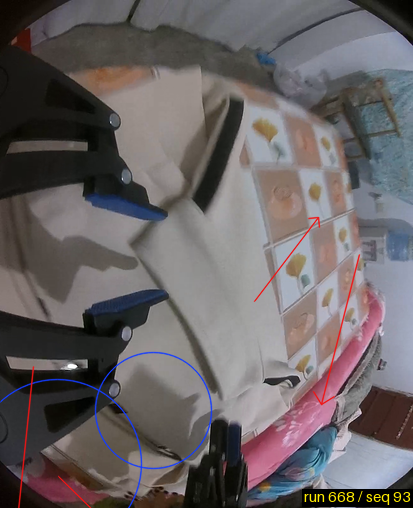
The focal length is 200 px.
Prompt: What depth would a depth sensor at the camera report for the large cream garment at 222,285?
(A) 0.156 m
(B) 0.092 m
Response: A

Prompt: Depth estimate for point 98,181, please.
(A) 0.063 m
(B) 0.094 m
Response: A

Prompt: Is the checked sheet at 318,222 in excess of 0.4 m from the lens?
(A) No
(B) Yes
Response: A

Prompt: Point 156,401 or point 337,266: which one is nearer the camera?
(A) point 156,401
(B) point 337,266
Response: A

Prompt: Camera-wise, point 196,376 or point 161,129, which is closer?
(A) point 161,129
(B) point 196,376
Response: A

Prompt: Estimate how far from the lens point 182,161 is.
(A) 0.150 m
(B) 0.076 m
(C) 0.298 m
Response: A

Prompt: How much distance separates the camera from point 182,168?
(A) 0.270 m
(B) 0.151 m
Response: B

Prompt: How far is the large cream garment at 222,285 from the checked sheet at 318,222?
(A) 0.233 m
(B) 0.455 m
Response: A

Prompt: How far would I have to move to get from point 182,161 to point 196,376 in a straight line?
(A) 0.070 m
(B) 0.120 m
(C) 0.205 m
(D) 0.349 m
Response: C

